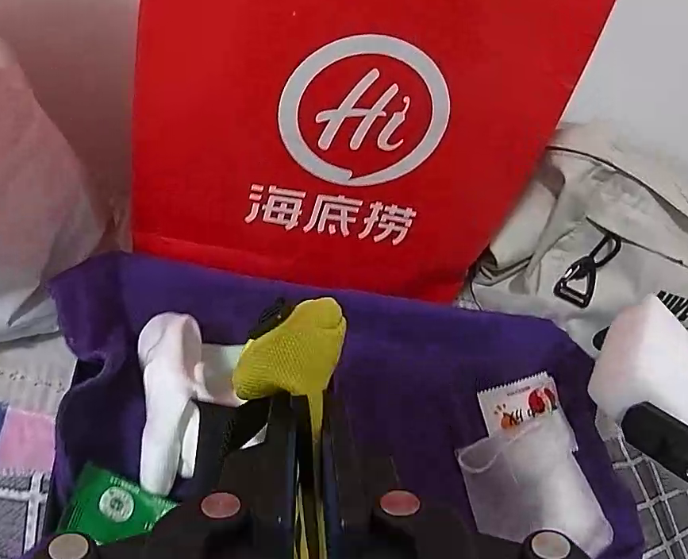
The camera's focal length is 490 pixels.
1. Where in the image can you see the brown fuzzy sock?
not in this picture
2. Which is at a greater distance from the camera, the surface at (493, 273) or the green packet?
surface at (493, 273)
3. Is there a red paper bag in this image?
yes
